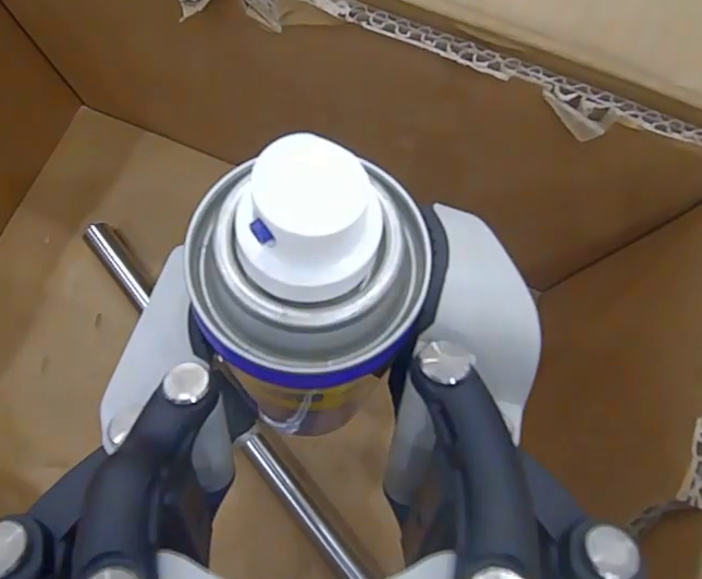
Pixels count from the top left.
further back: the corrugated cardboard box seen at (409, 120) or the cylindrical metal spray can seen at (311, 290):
corrugated cardboard box
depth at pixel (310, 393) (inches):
4
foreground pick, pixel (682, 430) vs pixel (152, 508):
pixel (152, 508)
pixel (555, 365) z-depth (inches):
9
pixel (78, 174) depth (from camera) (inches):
11
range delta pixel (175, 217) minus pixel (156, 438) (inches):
8
